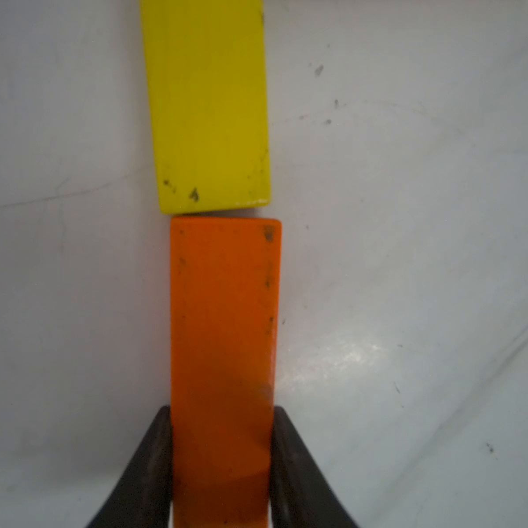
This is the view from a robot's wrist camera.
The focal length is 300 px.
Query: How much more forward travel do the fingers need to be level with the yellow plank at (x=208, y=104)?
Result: 1.6 cm
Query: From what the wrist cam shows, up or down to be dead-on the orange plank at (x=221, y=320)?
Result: up
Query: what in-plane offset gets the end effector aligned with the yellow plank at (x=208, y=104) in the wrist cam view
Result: left: 0.3 cm; up: 8.6 cm
